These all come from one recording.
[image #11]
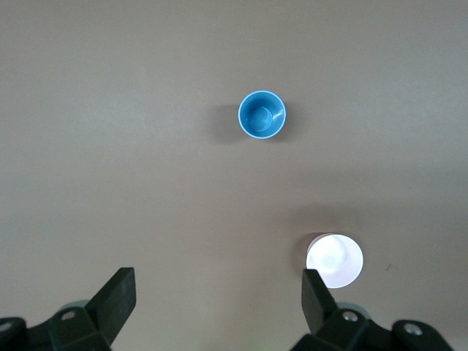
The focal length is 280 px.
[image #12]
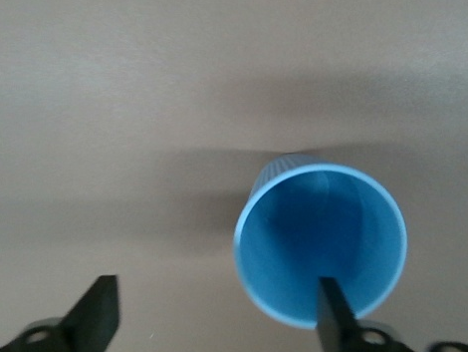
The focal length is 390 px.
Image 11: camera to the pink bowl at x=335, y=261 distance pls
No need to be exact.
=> 64 cm.
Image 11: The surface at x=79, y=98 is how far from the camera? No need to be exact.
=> 60 cm.
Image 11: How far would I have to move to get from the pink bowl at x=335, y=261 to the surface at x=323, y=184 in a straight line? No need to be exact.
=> 18 cm.
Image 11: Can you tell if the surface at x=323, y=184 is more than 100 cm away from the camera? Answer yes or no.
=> No.
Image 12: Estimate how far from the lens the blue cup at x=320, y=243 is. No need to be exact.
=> 25 cm.
